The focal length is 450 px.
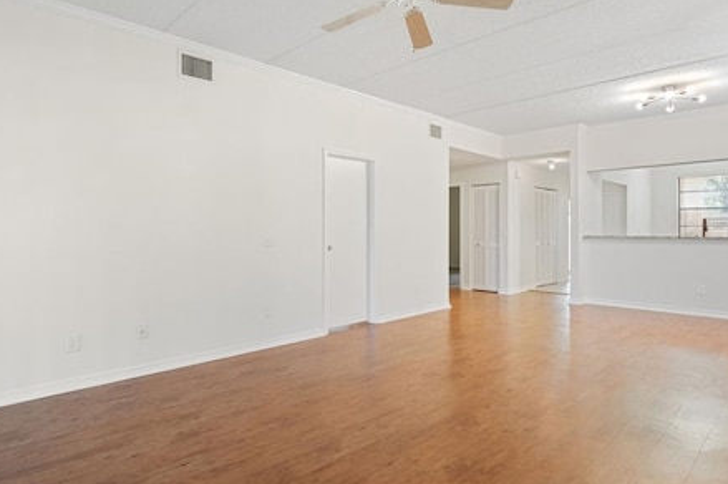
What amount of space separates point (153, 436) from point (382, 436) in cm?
137

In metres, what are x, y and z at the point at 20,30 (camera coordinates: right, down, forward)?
(-2.49, -1.53, 3.08)

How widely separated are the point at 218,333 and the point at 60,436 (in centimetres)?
165

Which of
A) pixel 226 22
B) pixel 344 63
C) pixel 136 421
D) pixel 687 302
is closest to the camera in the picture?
pixel 136 421

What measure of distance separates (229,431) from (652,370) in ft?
11.6

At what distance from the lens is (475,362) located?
164 inches

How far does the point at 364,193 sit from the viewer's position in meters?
5.79

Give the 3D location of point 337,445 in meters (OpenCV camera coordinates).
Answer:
(-0.16, 1.16, 2.60)

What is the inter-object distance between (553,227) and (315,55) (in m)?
7.50

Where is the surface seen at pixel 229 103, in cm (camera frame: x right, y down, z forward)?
(-132, -136, 426)

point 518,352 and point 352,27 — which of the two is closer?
point 352,27

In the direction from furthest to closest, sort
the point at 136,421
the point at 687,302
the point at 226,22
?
the point at 687,302
the point at 226,22
the point at 136,421

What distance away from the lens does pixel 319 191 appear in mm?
5060

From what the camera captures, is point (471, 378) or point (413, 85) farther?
point (413, 85)

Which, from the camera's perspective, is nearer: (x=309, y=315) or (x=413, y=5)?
(x=413, y=5)

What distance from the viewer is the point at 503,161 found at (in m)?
8.34

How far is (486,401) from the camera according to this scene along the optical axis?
323cm

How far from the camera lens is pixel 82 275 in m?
3.40

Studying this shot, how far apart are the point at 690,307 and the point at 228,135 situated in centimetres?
671

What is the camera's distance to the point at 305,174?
4932 mm

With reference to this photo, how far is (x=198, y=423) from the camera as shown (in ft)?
9.38

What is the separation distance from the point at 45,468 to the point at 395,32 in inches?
152

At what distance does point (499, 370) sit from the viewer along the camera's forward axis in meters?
3.93
